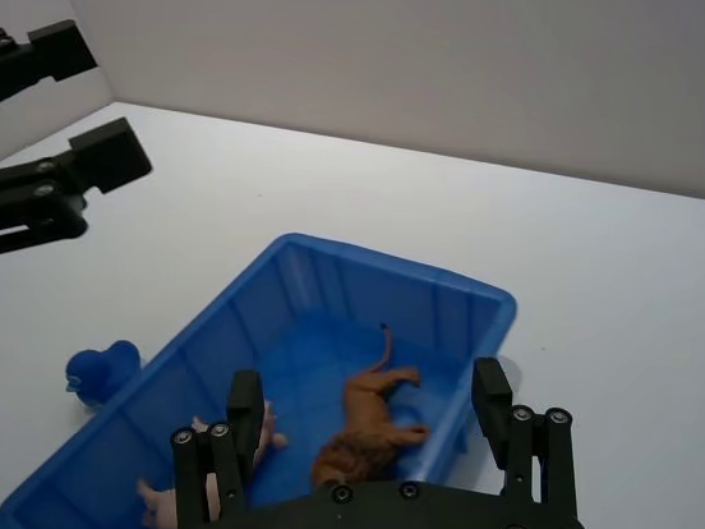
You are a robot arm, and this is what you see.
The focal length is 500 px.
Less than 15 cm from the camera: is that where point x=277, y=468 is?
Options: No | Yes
No
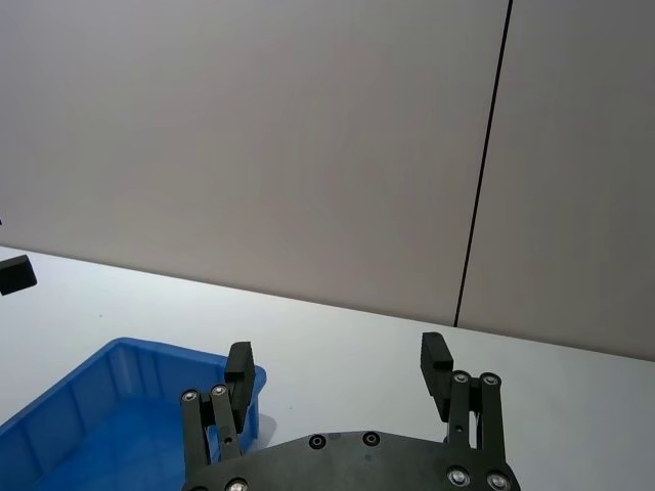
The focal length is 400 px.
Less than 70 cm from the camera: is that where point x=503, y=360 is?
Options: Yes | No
Yes
